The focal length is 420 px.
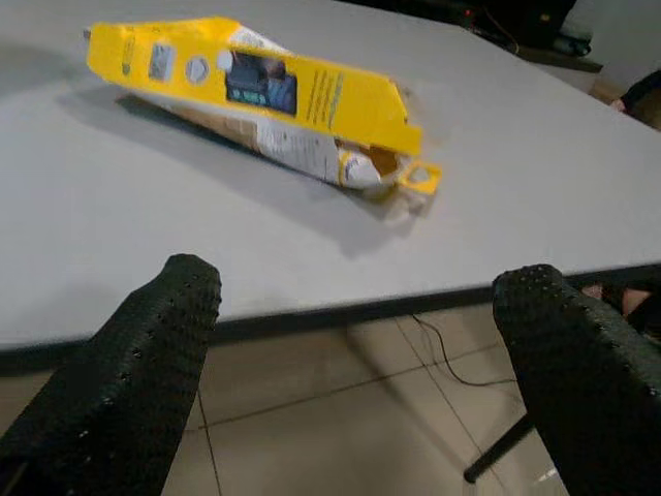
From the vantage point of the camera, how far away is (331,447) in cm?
82.7

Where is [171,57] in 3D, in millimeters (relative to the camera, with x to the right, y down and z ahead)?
(-84, -98, 218)

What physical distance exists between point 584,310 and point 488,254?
0.153 meters

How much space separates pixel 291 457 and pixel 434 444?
0.998ft

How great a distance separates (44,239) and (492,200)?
24.3 cm

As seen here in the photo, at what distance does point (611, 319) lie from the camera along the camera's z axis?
0.071 metres

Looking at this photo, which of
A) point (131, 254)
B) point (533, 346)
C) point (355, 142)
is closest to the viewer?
point (533, 346)

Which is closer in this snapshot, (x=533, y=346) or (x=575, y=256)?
(x=533, y=346)

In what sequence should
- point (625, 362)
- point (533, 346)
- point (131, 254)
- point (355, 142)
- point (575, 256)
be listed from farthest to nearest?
point (575, 256) > point (355, 142) > point (131, 254) > point (533, 346) > point (625, 362)

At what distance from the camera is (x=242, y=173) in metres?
0.224

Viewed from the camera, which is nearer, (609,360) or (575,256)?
(609,360)

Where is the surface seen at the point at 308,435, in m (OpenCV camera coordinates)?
(-0.047, 0.384, 0.834)

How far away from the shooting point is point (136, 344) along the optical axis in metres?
0.064

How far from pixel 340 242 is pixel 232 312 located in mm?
67

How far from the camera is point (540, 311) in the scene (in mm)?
84

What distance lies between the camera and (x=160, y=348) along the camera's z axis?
6.9 cm

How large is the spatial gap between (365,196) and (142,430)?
18.6 cm

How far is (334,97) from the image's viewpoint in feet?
0.646

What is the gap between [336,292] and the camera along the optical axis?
0.174 meters

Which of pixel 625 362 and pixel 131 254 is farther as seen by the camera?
pixel 131 254

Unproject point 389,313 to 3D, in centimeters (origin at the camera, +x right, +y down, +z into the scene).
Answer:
(2.6, 3.1, 18.4)

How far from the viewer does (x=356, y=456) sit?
0.826 meters

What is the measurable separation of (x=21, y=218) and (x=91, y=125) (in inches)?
3.32
